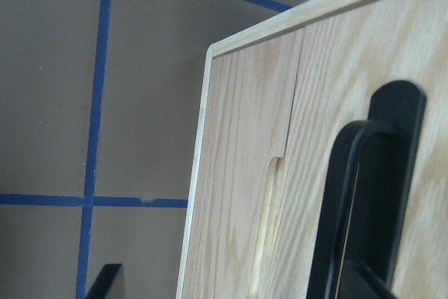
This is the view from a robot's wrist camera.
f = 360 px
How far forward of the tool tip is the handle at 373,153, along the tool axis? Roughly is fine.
3 centimetres
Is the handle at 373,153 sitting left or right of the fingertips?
right
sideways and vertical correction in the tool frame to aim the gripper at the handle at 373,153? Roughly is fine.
7 centimetres right, 5 centimetres up
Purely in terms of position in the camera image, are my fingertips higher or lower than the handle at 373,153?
lower
